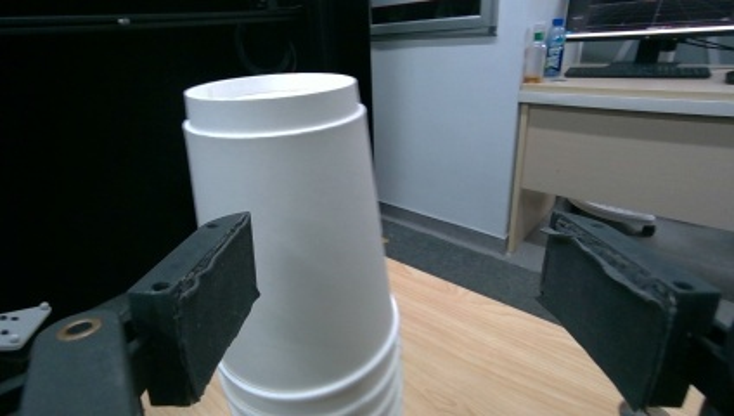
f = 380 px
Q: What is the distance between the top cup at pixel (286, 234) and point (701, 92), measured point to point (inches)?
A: I get 56.3 inches.
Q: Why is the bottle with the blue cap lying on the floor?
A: It's actually standing on the desk
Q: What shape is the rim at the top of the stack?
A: Round, like a ring
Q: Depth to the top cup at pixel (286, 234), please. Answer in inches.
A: Approximately 5.1 inches.
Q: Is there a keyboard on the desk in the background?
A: Yes, there is
